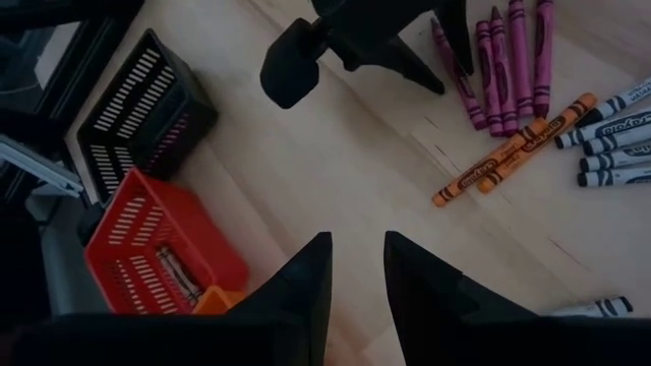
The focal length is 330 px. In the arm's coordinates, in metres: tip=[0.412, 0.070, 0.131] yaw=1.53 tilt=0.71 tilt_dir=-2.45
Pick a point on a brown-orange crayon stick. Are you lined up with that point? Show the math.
Brown-orange crayon stick: pixel (584, 105)
Spot straight below the gripper: (443, 238)
Offset right in the image ≈ 0.085 m
Offset up in the image ≈ 0.078 m
Image right, in the arm's axes = (cos(yaw), sin(yaw)) = (cos(1.53), sin(1.53)) = (0.041, 0.999)
Image up, in the arm's axes = (-sin(yaw), cos(yaw)) = (-0.999, 0.041)
Move = offset right * image right + offset up * image up = 0.085 * (0.041, 0.999) + 0.078 * (-0.999, 0.041) = (-0.074, 0.088) m
Target = tip + move = (0.412, 0.070) + (-0.074, 0.088) = (0.338, 0.158) m
Length of the move = sqrt((-0.074)^2 + 0.088^2) = 0.115 m
Lined up (within 0.02 m)? 0.115 >= 0.02, so no
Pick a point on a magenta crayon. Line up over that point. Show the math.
Magenta crayon: pixel (471, 103)
Spot straight below the gripper: (443, 238)
Offset right in the image ≈ 0.024 m
Offset up in the image ≈ 0.090 m
Image right, in the arm's axes = (cos(yaw), sin(yaw)) = (cos(1.53), sin(1.53)) = (0.041, 0.999)
Image up, in the arm's axes = (-sin(yaw), cos(yaw)) = (-0.999, 0.041)
Move = offset right * image right + offset up * image up = 0.024 * (0.041, 0.999) + 0.090 * (-0.999, 0.041) = (-0.089, 0.028) m
Target = tip + move = (0.412, 0.070) + (-0.089, 0.028) = (0.323, 0.098) m
Length of the move = sqrt((-0.089)^2 + 0.028^2) = 0.093 m
Lined up before the move (within 0.02 m)? 0.093 >= 0.02, so no
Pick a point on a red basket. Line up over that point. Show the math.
Red basket: pixel (155, 217)
Spot straight below the gripper: (443, 238)
Offset right in the image ≈ -0.287 m
Offset up in the image ≈ 0.019 m
Image right, in the arm's axes = (cos(yaw), sin(yaw)) = (cos(1.53), sin(1.53)) = (0.041, 0.999)
Image up, in the arm's axes = (-sin(yaw), cos(yaw)) = (-0.999, 0.041)
Move = offset right * image right + offset up * image up = -0.287 * (0.041, 0.999) + 0.019 * (-0.999, 0.041) = (-0.031, -0.286) m
Target = tip + move = (0.412, 0.070) + (-0.031, -0.286) = (0.381, -0.216) m
Length of the move = sqrt((-0.031)^2 + (-0.286)^2) = 0.288 m
Lined up before the move (within 0.02 m)? 0.288 >= 0.02, so no
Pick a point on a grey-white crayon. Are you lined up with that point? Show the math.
Grey-white crayon: pixel (615, 125)
Spot straight below the gripper: (443, 238)
Offset right in the image ≈ 0.098 m
Offset up in the image ≈ 0.064 m
Image right, in the arm's axes = (cos(yaw), sin(yaw)) = (cos(1.53), sin(1.53)) = (0.041, 0.999)
Image up, in the arm's axes = (-sin(yaw), cos(yaw)) = (-0.999, 0.041)
Move = offset right * image right + offset up * image up = 0.098 * (0.041, 0.999) + 0.064 * (-0.999, 0.041) = (-0.060, 0.101) m
Target = tip + move = (0.412, 0.070) + (-0.060, 0.101) = (0.352, 0.171) m
Length of the move = sqrt((-0.060)^2 + 0.101^2) = 0.117 m
Lined up (within 0.02 m)? 0.117 >= 0.02, so no
